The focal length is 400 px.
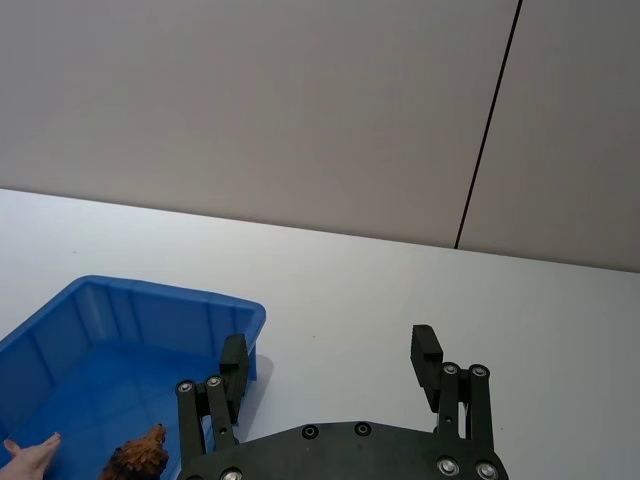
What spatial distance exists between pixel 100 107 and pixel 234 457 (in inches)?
23.73

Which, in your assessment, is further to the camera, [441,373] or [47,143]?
[47,143]

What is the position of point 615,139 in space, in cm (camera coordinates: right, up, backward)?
(35.5, 12.1, -46.6)

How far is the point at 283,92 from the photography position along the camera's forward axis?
1.678 feet

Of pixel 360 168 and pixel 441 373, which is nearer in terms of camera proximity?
pixel 441 373

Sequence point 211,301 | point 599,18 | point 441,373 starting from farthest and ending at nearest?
1. point 599,18
2. point 211,301
3. point 441,373

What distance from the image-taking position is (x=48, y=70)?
21.71 inches

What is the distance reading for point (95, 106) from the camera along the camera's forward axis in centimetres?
56.8

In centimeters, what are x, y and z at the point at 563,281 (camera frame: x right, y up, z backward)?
(32.4, -5.4, -51.6)

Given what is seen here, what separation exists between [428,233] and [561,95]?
23.4 cm

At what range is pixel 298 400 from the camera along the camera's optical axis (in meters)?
0.344

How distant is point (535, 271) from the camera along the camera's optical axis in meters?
0.532

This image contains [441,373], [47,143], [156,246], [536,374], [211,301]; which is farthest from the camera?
[47,143]

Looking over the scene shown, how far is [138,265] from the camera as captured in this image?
0.499 m

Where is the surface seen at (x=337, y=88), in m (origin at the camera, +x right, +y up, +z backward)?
(0.024, 0.193, -0.498)

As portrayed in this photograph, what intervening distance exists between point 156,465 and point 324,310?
0.789 feet

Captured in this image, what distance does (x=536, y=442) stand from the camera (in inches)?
12.60

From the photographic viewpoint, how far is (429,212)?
55.9 cm

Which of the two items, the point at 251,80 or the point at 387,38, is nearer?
the point at 387,38

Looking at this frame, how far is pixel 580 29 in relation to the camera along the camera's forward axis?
421mm

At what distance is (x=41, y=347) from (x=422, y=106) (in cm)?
46.8

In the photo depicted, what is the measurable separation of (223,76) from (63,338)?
36.2 centimetres

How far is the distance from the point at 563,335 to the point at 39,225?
700 millimetres
